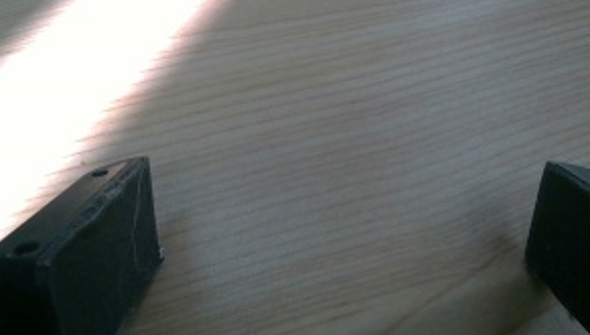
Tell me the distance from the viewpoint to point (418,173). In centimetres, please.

11 cm.

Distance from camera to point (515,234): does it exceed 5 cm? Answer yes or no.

Yes.

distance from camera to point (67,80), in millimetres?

Point (67,80) sits about 123 mm away.

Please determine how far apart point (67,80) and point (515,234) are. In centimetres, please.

Straight line: 12 cm.

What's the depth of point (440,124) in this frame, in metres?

0.11 m or so.

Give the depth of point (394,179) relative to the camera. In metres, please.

It's about 0.11 m away.

